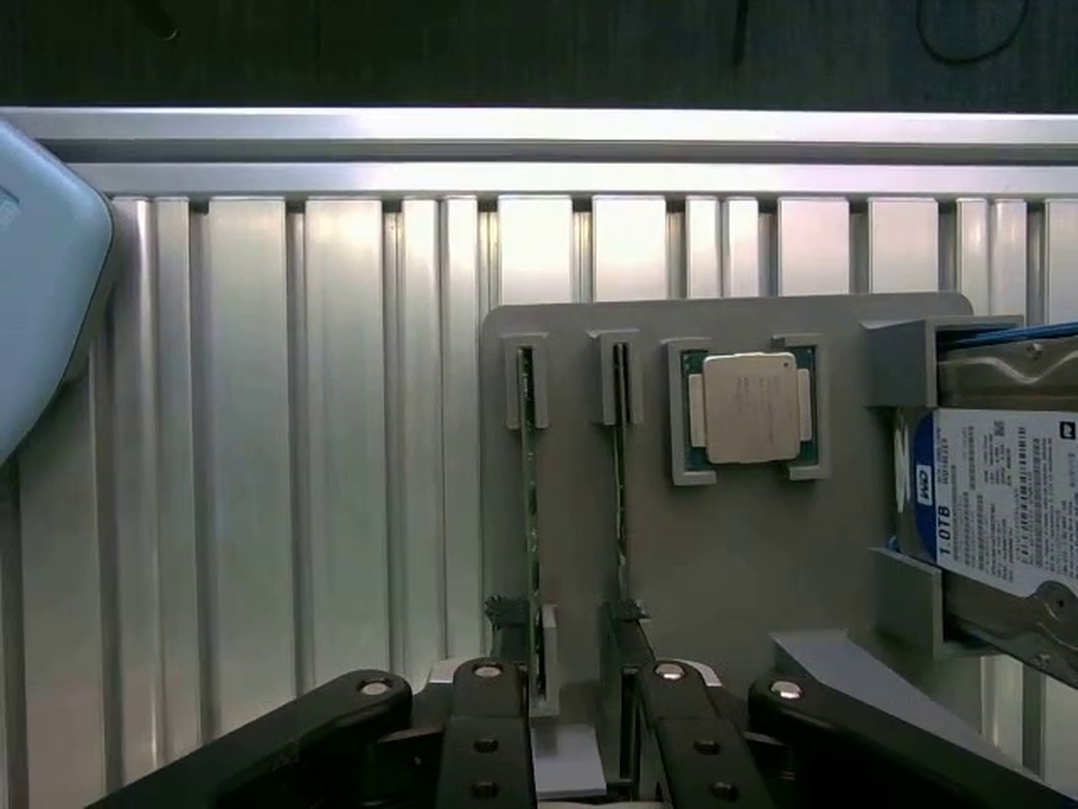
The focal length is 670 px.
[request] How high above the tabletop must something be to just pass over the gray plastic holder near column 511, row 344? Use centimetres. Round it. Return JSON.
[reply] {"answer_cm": 3}
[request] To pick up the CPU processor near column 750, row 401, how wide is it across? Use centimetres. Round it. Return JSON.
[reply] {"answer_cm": 4}
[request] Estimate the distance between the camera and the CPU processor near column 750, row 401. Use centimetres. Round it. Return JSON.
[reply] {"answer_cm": 26}
